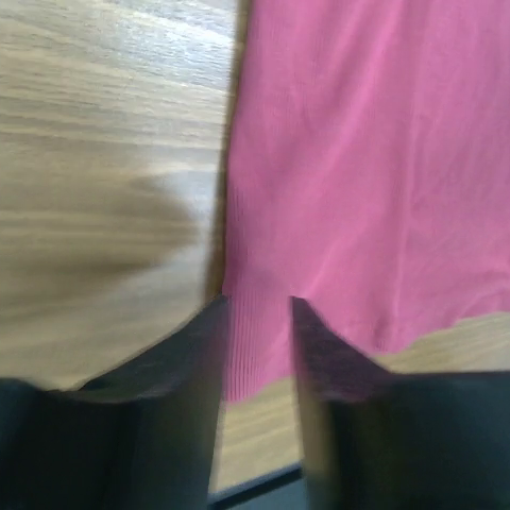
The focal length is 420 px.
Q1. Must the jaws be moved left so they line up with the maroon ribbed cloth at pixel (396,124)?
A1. nope

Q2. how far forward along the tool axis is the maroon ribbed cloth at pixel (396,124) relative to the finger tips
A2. around 10.0cm

